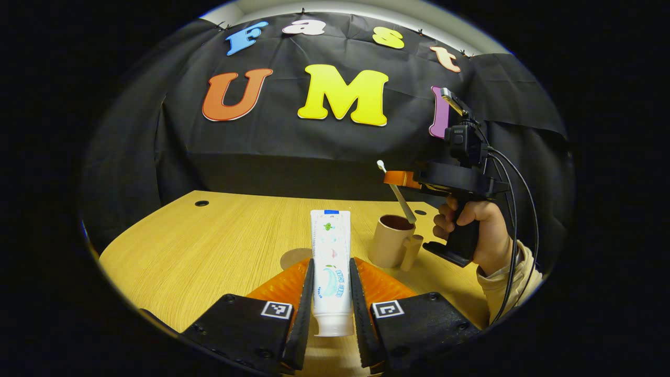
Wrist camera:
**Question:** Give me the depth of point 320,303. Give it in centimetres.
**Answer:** 9.9cm

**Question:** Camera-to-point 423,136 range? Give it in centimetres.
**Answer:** 61.0cm

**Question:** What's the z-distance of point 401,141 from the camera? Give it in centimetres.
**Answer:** 61.7cm

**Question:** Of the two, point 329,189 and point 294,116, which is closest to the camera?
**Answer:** point 294,116

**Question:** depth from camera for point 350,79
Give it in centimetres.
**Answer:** 52.2cm

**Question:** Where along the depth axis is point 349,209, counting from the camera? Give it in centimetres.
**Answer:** 56.7cm

